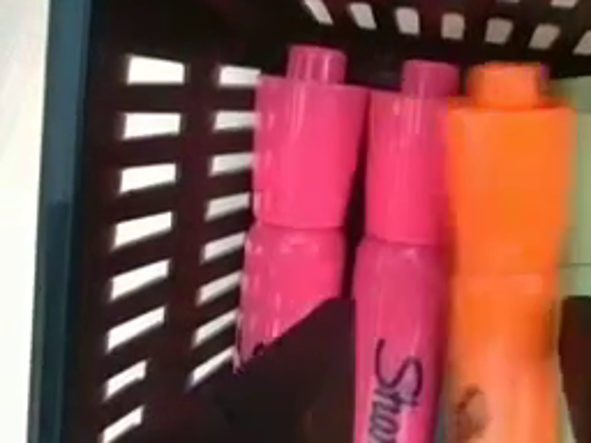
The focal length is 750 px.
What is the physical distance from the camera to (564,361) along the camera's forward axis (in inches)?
3.95

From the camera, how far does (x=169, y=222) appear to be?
0.11 m

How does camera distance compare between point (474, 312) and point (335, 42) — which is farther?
point (335, 42)

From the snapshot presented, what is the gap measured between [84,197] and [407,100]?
0.05m

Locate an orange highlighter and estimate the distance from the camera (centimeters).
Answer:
[502,278], 9.7 centimeters

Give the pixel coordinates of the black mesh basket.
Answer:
[105, 86]

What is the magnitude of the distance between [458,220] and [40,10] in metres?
0.09

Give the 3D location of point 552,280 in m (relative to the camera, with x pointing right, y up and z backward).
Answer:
(0.035, -0.008, -0.098)

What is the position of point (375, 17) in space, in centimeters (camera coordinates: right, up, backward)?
(1.2, 2.9, -10.6)

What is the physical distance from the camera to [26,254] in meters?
0.15

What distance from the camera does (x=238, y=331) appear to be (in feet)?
0.42

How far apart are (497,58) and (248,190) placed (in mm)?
46

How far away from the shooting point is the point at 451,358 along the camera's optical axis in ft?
0.35

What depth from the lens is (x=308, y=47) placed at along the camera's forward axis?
112 mm

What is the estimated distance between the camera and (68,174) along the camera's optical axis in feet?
0.29

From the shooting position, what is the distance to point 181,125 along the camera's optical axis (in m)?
0.11

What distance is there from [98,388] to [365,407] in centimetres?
4.2

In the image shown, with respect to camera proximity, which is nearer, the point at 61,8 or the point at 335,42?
the point at 61,8
